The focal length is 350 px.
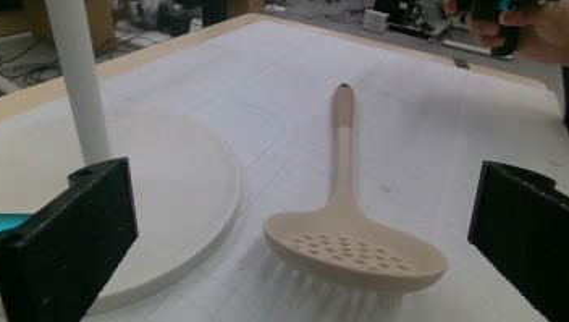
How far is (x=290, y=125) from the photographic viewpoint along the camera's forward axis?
0.37 meters

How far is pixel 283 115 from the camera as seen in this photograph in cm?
38.5

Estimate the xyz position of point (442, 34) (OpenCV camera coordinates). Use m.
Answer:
(1.335, -1.073, 3.015)

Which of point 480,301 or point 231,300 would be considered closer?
point 231,300

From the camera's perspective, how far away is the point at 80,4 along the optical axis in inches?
7.36

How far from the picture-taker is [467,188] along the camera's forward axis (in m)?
0.32

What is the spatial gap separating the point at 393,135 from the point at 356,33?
8.879 ft

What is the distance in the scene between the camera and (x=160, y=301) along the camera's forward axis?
0.20 metres

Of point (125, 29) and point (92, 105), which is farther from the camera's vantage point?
point (125, 29)

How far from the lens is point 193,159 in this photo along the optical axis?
28.8cm

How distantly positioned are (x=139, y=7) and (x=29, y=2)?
637 millimetres

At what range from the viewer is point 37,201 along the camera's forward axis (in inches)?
8.98

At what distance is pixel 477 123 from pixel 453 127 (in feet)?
0.13

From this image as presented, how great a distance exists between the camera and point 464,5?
1.284 ft

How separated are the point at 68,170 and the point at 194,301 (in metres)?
0.14

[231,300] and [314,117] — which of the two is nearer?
[231,300]

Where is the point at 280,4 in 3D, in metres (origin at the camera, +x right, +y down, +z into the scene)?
(-0.042, -1.507, 3.336)

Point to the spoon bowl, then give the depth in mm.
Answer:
(356,248), 220 mm
